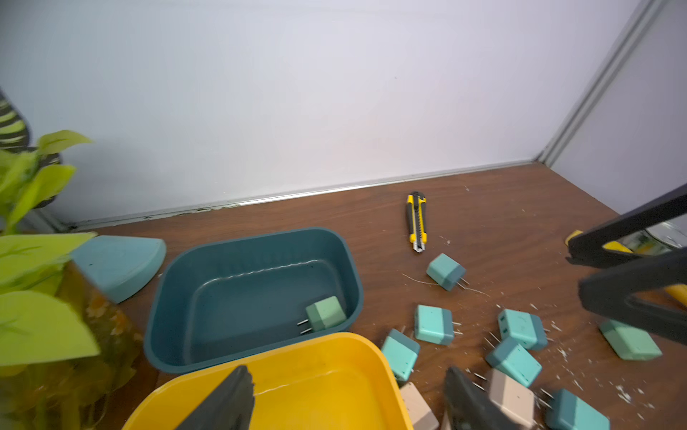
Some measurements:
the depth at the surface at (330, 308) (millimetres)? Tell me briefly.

Estimated at 328 mm.

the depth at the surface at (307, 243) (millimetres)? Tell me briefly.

Estimated at 390 mm.

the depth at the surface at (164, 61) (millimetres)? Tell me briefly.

Estimated at 354 mm.

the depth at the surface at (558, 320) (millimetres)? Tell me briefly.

Estimated at 364 mm.

